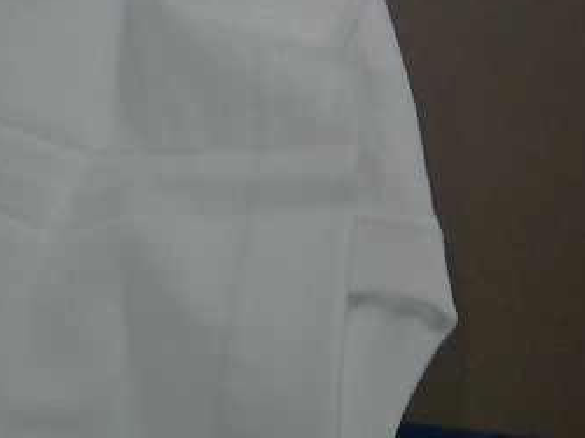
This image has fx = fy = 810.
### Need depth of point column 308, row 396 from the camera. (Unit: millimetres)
173 millimetres

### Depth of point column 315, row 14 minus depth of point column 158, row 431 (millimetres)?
55 millimetres

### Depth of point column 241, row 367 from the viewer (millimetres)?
175 millimetres

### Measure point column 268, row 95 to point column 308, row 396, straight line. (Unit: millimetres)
77 millimetres

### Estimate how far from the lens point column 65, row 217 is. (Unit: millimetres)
183 millimetres

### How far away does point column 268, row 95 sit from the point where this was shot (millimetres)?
205 millimetres

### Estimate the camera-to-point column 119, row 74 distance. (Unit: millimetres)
200 millimetres

